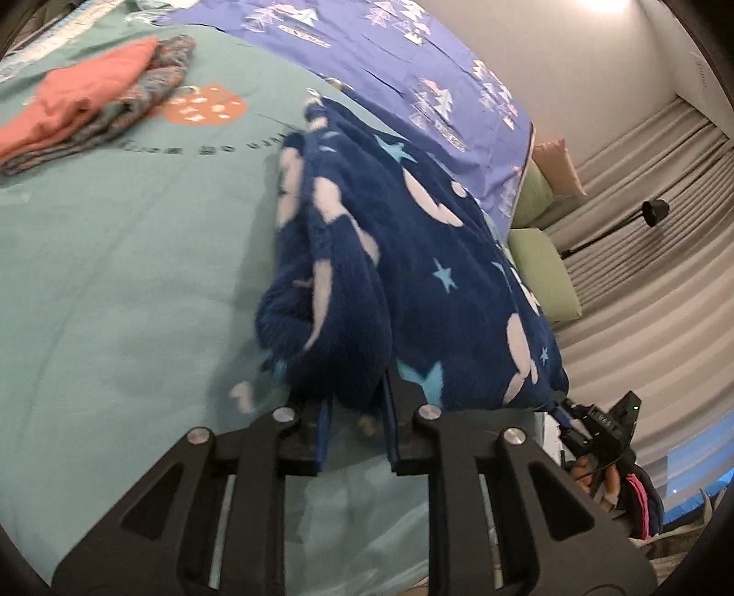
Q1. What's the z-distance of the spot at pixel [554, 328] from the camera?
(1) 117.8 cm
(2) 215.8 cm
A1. (1)

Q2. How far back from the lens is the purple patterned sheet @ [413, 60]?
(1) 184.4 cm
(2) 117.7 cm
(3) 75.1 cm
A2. (3)

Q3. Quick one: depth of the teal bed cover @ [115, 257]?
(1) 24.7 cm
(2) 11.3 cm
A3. (2)

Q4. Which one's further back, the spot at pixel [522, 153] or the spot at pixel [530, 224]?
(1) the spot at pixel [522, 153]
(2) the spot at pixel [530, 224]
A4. (2)

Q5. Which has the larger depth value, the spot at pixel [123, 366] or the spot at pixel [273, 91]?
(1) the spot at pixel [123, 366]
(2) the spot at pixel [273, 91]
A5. (2)

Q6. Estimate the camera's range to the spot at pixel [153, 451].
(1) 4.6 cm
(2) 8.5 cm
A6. (2)

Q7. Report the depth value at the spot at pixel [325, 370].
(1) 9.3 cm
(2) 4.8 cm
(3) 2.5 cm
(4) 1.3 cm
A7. (1)

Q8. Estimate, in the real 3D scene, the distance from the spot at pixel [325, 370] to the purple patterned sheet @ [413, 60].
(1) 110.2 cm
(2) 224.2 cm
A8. (1)

